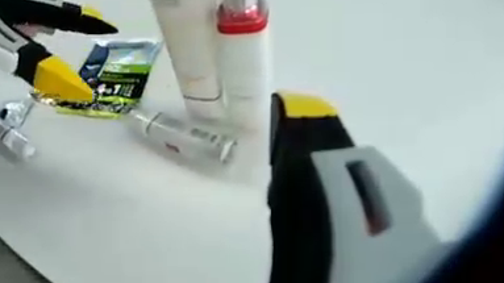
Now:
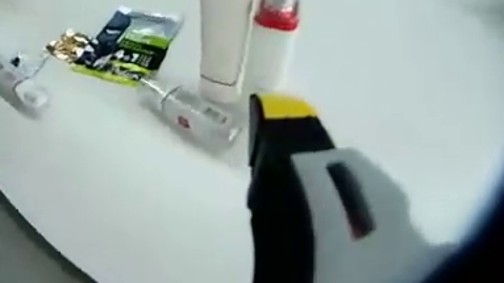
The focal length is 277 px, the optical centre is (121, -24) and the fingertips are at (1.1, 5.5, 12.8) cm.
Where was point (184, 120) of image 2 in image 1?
[172, 145]
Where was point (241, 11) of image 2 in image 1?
[202, 22]
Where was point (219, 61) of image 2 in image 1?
[193, 78]
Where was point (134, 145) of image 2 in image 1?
[126, 179]
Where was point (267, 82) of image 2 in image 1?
[248, 89]
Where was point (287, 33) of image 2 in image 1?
[256, 34]
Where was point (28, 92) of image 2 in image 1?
[15, 141]
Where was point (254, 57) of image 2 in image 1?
[228, 67]
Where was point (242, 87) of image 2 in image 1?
[227, 99]
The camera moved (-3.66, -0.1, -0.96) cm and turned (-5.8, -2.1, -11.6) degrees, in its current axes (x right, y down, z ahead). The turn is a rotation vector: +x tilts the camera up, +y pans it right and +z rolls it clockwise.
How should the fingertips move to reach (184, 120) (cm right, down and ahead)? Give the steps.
Same point in image 1: (172, 145)
Lens distortion: too large to triangulate
Estimated depth ≈ 23.4 cm
Right of the camera ≈ 6.0 cm
Down from the camera ≈ 13.8 cm
From the fingertips = (right, down, depth) - fingertips = (6.0, 13.8, 23.4) - (1.1, 5.5, 12.8) = (4.9, 8.3, 10.6) cm
Would the fingertips close on that exact spot? no
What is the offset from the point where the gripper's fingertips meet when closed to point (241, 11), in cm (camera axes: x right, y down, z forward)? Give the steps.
Same point in image 1: (202, 22)
Lens distortion: too large to triangulate
Estimated depth ≈ 21.4 cm
Right of the camera ≈ 10.0 cm
Down from the camera ≈ 2.9 cm
From the fingertips = (right, down, depth) - fingertips = (10.0, 2.9, 21.4) - (1.1, 5.5, 12.8) = (8.9, -2.6, 8.6) cm
Would the fingertips close on that exact spot? no
